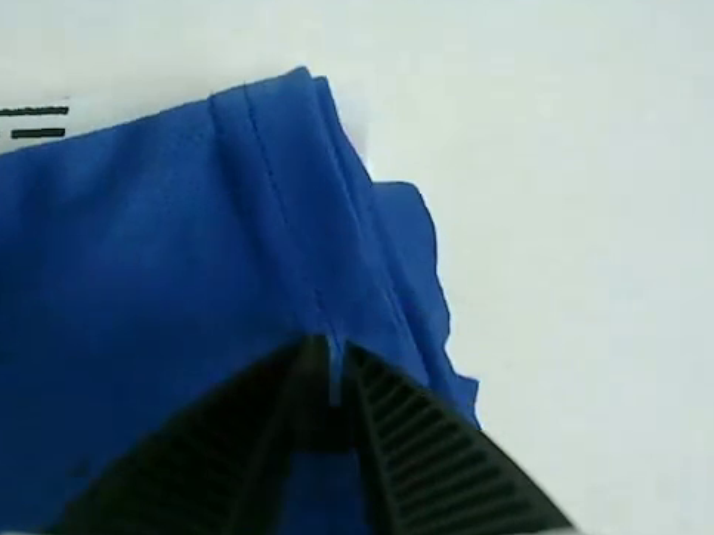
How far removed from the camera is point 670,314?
195 millimetres

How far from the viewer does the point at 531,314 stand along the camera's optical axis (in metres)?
0.189

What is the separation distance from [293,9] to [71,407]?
0.381 ft

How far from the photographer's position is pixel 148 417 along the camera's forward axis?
0.144 metres

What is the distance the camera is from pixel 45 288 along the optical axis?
5.62 inches

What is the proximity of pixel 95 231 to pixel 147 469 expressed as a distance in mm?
68

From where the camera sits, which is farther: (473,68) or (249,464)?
(473,68)

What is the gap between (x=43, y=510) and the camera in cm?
14.0

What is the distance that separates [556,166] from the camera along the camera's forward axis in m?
0.192

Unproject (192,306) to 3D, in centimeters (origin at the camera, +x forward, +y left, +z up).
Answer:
(14.7, 3.6, -0.9)

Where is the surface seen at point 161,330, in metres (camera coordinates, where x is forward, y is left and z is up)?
(0.146, 0.042, -0.014)

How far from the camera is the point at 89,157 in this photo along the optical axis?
15.0cm

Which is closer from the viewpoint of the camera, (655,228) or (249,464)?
(249,464)

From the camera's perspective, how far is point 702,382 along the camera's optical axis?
0.196 m

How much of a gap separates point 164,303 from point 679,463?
151 mm

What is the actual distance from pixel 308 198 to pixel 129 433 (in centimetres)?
6.4

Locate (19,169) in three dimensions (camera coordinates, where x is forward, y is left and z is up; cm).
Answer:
(14.8, 7.4, 2.2)

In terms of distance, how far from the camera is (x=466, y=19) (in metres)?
0.189

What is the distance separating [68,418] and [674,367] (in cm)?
16.2

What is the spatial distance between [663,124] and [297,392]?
14.4 centimetres

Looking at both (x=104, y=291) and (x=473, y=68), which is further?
(x=473, y=68)

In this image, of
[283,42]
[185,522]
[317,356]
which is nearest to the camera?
[185,522]

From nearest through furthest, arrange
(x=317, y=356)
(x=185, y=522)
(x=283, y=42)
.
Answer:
(x=185, y=522) → (x=317, y=356) → (x=283, y=42)
